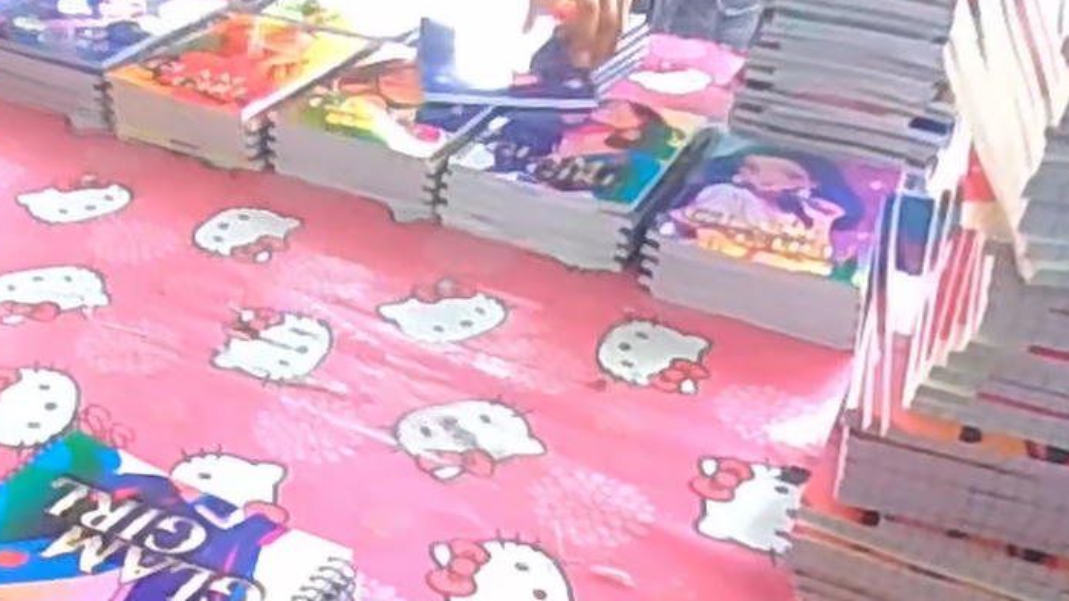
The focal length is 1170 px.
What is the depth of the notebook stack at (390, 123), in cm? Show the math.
Opposite edges: (274, 115), (437, 202)
True size: about 15.9 cm
Apparent size = sqrt((437 - 274)^2 + (202 - 115)^2) = 185 px
Distance = focal length * true size / apparent size = 1170 * 15.9 / 185 = 100.6 cm
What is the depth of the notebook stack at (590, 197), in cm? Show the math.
Opposite edges: (437, 212), (710, 128)
True size: about 23.1 cm
Apparent size = sqrt((710 - 437)^2 + (212 - 128)^2) = 286 px
Distance = focal length * true size / apparent size = 1170 * 23.1 / 286 = 94.5 cm
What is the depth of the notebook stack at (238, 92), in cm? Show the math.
Opposite edges: (113, 131), (372, 46)
True size: about 24.5 cm
Apparent size = sqrt((372 - 113)^2 + (131 - 46)^2) = 273 px
Distance = focal length * true size / apparent size = 1170 * 24.5 / 273 = 105.0 cm
